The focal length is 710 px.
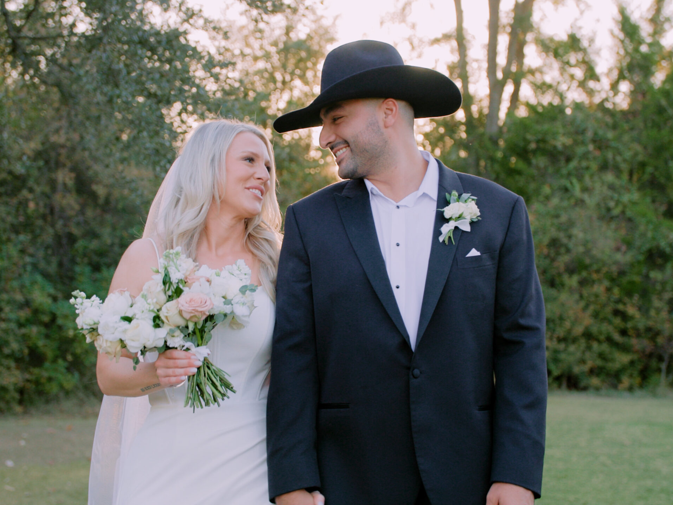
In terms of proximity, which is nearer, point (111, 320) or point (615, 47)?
point (111, 320)

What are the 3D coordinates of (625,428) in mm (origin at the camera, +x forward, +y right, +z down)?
(8492, 3394, 2064)

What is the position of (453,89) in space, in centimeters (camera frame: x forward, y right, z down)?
(286, 47, -65)

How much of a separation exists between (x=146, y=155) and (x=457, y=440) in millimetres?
5023

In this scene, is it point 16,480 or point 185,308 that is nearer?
point 185,308

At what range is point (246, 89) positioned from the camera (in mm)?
7532

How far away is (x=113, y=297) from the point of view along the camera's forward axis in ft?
8.34

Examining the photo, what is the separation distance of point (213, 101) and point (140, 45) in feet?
2.66

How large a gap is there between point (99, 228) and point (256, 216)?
27.3ft

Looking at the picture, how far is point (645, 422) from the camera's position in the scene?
8.76 m

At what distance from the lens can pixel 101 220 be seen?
1126 centimetres

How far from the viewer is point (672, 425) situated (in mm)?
8491

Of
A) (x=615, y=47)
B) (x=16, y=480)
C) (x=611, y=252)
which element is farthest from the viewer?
(x=615, y=47)

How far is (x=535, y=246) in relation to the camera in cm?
1179

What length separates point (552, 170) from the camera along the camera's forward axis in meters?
13.0

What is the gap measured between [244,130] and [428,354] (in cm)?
155

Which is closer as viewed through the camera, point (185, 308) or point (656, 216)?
point (185, 308)

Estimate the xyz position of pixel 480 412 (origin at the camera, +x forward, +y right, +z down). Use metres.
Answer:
(2.53, 0.51, 0.56)

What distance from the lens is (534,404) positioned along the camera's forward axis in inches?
97.3

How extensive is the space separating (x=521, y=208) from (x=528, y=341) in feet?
1.72

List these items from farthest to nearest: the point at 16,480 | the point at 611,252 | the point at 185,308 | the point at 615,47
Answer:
the point at 615,47, the point at 611,252, the point at 16,480, the point at 185,308

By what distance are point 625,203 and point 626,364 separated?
2.70 metres

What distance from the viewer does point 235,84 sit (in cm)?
725
